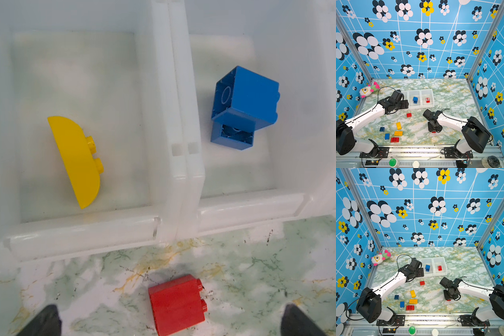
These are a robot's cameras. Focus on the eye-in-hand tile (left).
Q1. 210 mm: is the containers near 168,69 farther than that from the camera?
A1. nope

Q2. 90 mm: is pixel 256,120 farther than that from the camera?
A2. yep

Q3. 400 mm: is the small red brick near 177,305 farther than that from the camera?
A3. nope

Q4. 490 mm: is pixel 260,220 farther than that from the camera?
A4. nope

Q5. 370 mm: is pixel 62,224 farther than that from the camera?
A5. nope

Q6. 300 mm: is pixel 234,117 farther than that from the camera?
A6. nope

